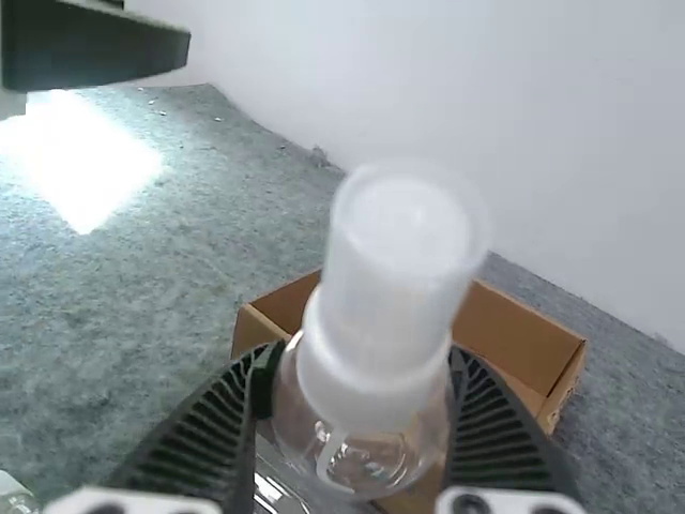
Of point column 161, row 451 and point column 156, row 140, which one is farther from the camera?
point column 156, row 140
Of point column 591, row 263 and point column 215, row 496, which one is farther from the camera?
point column 591, row 263
How far is point column 401, row 64 from where the picture was taken?
61.6 cm
point column 517, row 180 further than 100 cm from cam
(yes/no)
no
how far point column 517, row 180 from point column 401, row 64
20.8 cm
